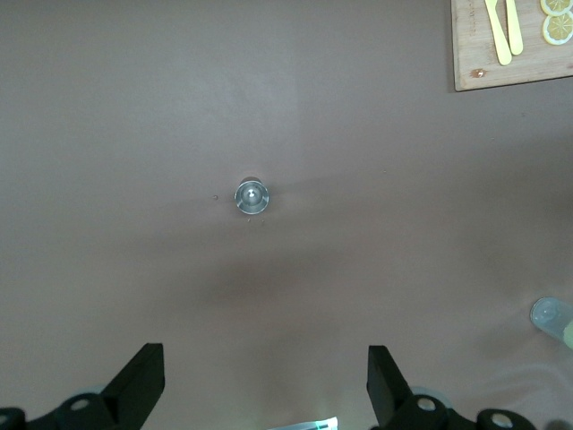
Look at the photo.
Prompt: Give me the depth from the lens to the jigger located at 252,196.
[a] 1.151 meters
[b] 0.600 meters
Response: b

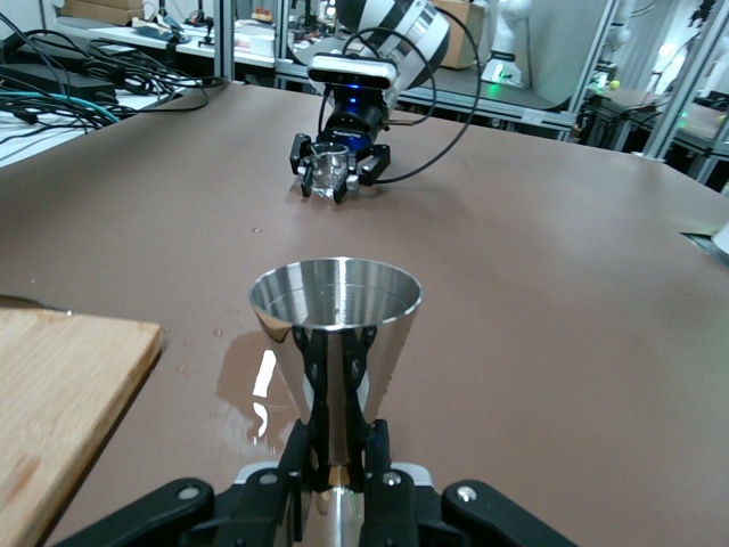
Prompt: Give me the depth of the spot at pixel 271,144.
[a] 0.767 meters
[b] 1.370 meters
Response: a

